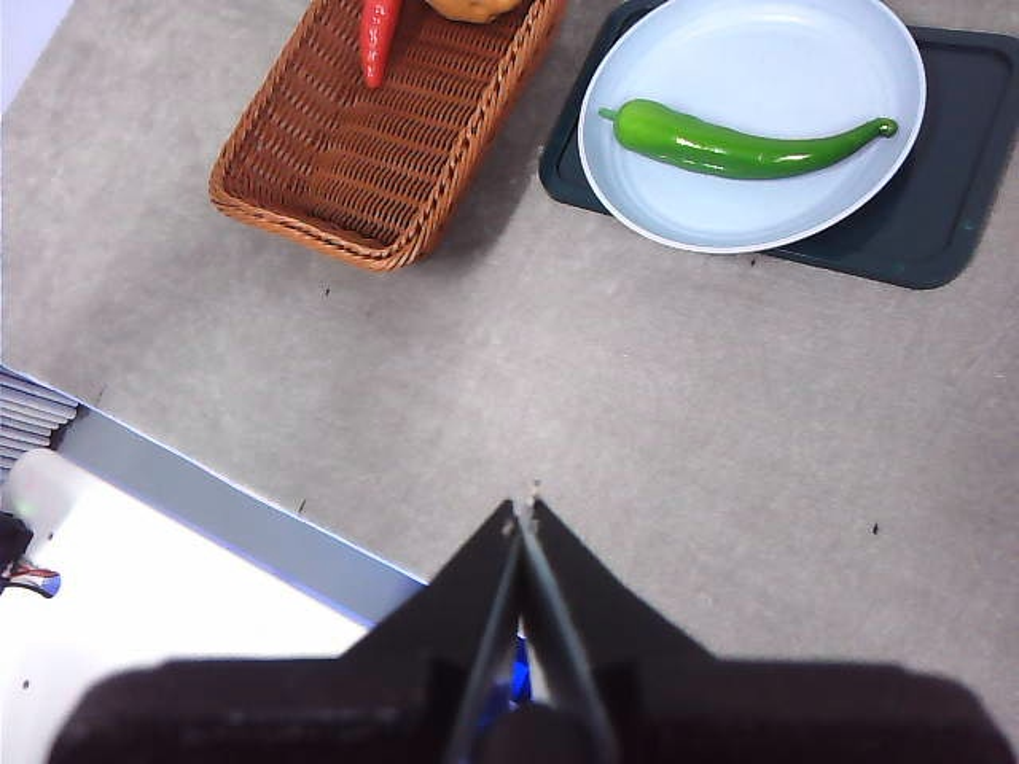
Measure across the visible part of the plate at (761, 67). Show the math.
Actual span ≈ 19.7 cm
Edge pixels: (580, 126), (919, 126)
Apparent span = 919 - 580 = 339 px
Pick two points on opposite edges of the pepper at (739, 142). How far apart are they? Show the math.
Actual span ≈ 14.2 cm
Edge pixels: (615, 133), (856, 152)
Apparent span = √((856 - 615)² + (152 - 133)²) = 242 px
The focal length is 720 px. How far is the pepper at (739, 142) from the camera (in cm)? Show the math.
Distance = focal length × actual span / apparent span = 720 × 14.2 / 242 = 42.2 cm
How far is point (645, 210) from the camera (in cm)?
46.0
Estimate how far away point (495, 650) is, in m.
0.094
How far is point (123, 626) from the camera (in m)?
0.504
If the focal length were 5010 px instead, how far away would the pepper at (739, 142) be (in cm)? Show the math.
Distance = focal length × actual span / apparent span = 5010 × 14.2 / 242 = 294.0 cm
